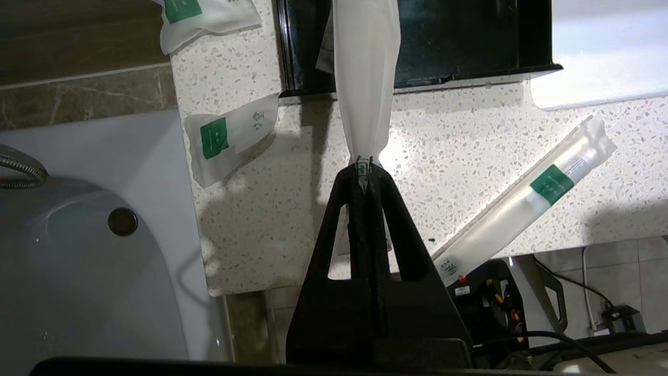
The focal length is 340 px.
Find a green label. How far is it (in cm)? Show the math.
Location: (553, 183)
Endpoints: (540, 195), (564, 174)
Size in the image = √((564 − 540)² + (195 − 174)²) = 32 px
Real size ≈ 2.8 cm
Distance = focal length × real size / size in the image = 340 × 2.8 / 32 = 29.7 cm
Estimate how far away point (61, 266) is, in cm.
94.6
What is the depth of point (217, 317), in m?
0.54
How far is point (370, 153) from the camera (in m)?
0.14
